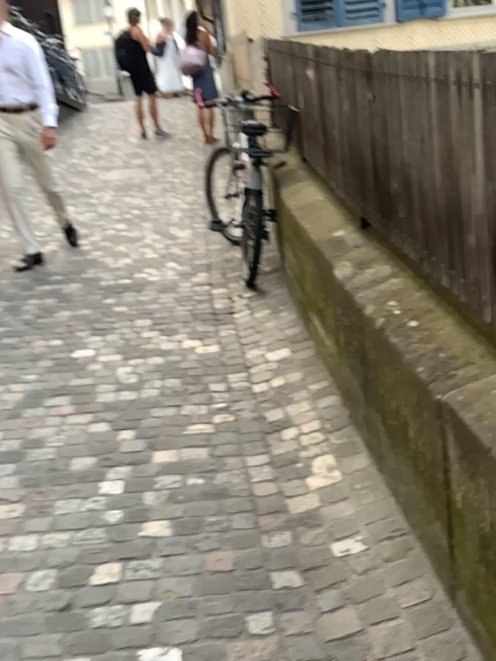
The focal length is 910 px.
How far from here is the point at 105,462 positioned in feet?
10.4

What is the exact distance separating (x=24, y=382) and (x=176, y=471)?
1185 mm

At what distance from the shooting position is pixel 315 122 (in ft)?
14.0

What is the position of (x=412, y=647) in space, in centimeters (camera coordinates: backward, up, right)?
(-205, -73, 38)

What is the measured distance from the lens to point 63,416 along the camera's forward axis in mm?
3601

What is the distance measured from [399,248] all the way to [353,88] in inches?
25.6

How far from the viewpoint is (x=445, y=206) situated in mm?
2188

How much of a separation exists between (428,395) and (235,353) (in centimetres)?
210

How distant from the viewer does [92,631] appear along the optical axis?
227cm

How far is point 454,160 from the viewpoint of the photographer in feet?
6.84

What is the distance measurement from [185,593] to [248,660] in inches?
13.3

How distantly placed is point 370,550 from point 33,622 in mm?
906

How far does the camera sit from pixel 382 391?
244 centimetres

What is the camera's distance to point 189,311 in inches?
188

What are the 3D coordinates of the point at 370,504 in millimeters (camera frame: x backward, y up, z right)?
(-2672, -520, 364)

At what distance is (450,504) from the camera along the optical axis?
6.58 feet

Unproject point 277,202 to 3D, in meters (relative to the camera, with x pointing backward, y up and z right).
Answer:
(-4.59, 0.64, 0.15)
